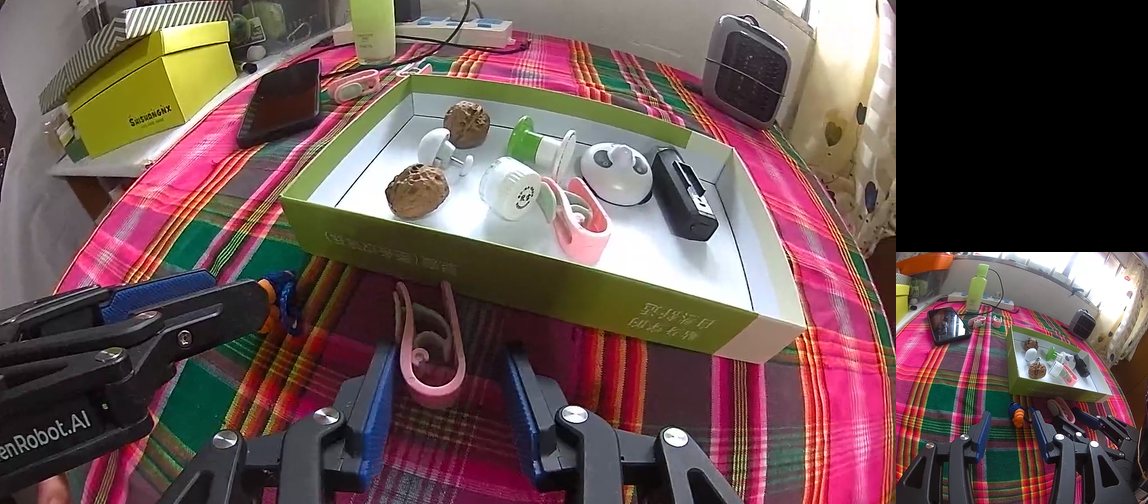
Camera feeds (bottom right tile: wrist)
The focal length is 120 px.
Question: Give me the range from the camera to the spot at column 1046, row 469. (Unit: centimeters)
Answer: 11.0 cm

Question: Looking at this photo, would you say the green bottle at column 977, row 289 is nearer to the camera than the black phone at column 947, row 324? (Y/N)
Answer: N

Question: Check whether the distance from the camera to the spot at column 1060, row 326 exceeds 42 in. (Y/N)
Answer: N

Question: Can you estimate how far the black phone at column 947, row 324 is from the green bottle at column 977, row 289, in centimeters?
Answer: 14.5 cm

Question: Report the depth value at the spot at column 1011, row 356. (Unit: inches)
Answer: 7.0 in

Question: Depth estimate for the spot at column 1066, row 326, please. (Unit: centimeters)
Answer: 55.9 cm

